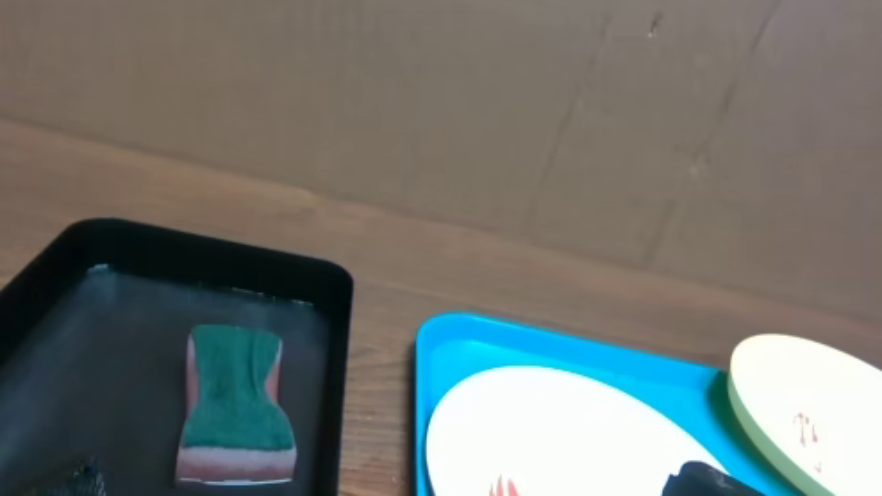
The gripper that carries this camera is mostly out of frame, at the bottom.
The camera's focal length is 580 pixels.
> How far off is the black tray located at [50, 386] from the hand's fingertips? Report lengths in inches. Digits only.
10.7
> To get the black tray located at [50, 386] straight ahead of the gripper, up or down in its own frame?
down
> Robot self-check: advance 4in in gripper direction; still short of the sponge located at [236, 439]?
Yes.
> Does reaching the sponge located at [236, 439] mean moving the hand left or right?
left
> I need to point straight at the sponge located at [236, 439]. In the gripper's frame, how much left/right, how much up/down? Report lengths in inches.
2.8 left and 4.5 down
